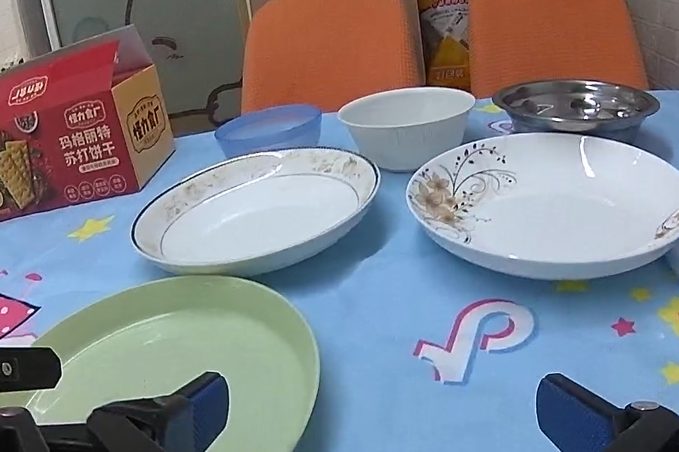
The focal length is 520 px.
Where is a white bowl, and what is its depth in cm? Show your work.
Location: (418, 134)
Endpoints: (352, 137), (466, 121)
Apparent size = √((466 − 352)² + (137 − 121)²) = 115 px
Physical size ≈ 9.1 cm
Distance = focal length × physical size / apparent size = 520 × 9.1 / 115 = 41.1 cm
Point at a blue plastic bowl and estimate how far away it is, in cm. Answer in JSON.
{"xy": [268, 137], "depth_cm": 41.7}
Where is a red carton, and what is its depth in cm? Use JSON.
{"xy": [72, 128], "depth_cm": 43.5}
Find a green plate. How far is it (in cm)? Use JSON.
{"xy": [145, 340], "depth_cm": 26.3}
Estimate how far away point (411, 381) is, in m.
0.223
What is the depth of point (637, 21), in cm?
118.5
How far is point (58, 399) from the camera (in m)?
0.223
